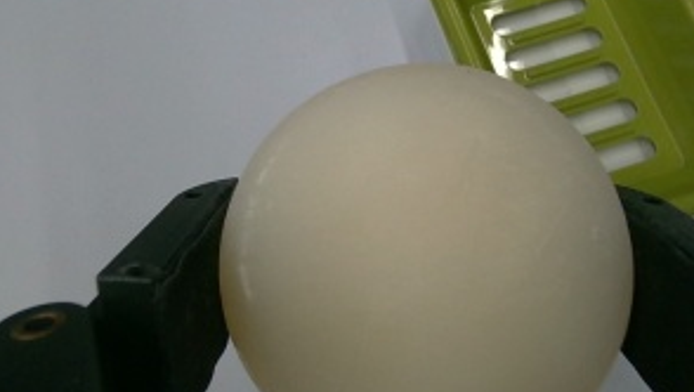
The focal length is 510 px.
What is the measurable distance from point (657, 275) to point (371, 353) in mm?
45

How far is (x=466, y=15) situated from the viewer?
8.43 inches

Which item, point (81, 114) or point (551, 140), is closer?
point (551, 140)

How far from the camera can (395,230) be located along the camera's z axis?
74 mm

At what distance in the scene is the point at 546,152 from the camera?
0.08m

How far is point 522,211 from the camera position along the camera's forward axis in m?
0.07

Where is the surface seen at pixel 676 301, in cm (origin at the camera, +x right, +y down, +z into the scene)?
(4.8, 1.5, 7.3)

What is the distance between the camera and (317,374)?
0.249ft

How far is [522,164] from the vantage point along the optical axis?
2.98 inches

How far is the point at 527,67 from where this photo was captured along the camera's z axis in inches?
8.29

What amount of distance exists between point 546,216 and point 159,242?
56mm

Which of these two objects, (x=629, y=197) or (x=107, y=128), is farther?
(x=107, y=128)

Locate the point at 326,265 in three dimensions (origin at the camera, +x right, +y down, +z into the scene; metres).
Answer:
(-0.003, 0.010, 0.075)

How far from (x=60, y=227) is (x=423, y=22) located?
0.18 metres

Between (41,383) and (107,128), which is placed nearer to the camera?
(41,383)

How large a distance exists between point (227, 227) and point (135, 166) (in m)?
0.17

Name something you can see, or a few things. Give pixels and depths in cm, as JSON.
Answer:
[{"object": "round cream soap ball", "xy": [428, 253], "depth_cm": 7.4}, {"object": "dish", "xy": [605, 41], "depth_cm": 21.0}]

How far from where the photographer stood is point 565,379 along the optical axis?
7.5 centimetres
